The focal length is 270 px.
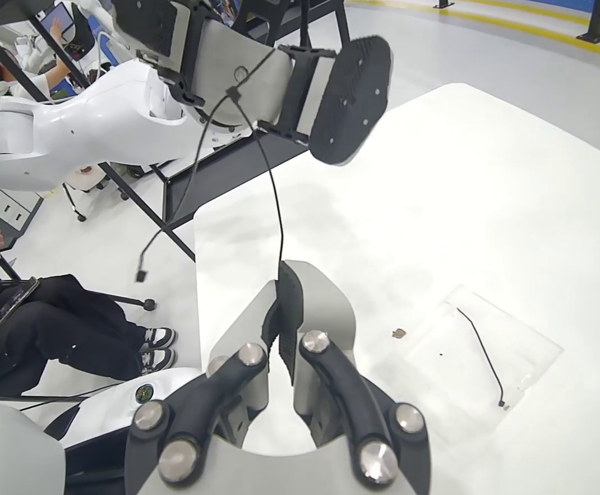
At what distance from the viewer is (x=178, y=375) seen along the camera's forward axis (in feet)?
1.964

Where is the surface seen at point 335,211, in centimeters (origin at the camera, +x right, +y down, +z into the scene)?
(5.0, -5.5, 42.9)

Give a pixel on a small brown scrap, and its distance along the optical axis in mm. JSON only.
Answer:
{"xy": [398, 333], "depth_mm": 294}

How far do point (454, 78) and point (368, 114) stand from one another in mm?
1793

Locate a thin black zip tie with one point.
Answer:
(276, 194)

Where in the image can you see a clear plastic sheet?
(532, 356)

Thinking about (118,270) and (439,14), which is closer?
(118,270)

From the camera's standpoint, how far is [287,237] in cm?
42.6

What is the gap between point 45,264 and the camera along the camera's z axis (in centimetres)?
168.7

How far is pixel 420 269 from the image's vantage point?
33.0 centimetres

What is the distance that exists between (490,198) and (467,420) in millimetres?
271

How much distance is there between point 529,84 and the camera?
1289 millimetres

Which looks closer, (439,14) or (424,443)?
(424,443)

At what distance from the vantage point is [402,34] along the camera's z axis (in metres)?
2.035

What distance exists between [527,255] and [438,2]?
2584mm

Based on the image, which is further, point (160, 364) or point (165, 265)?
point (165, 265)

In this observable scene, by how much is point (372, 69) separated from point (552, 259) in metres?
0.304

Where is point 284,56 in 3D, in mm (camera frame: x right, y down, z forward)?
(-10, -112, 160)

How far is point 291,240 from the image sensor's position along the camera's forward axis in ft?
1.376

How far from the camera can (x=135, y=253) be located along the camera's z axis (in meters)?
1.463
